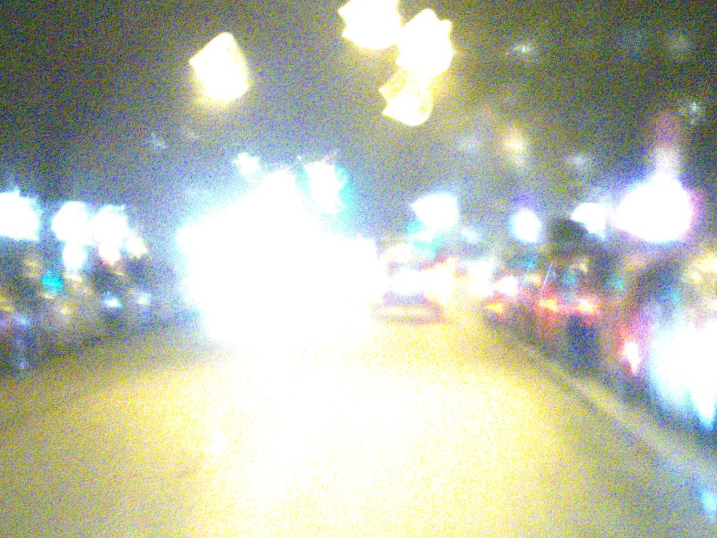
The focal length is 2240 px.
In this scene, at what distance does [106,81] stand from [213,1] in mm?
3967

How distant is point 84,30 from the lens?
214 ft

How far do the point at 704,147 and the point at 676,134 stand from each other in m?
0.57

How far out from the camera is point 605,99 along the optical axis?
127 ft

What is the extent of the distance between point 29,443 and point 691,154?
22972mm

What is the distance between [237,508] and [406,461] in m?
3.25

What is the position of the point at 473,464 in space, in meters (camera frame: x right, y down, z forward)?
(0.82, 1.37, 15.81)

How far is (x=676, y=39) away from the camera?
38.7 meters

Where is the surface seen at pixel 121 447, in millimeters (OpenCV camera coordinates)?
(-1794, 1343, 17004)

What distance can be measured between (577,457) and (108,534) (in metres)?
5.41

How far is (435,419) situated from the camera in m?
19.7

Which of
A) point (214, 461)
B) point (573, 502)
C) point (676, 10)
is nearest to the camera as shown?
point (573, 502)

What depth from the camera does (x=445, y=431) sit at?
1888cm

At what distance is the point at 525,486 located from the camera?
544 inches

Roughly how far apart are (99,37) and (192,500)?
52.9 metres

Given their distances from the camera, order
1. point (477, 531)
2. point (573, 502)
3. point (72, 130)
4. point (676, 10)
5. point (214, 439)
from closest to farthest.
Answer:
point (477, 531)
point (573, 502)
point (214, 439)
point (676, 10)
point (72, 130)

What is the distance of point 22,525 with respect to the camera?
1220 centimetres

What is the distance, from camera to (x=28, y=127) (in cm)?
5383

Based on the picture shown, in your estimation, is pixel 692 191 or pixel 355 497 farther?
pixel 692 191

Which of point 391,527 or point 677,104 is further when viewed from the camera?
point 677,104

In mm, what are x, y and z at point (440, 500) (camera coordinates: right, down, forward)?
(500, 1400, 13614)

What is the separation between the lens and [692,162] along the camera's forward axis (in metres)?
38.6

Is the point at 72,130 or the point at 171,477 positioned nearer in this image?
the point at 171,477
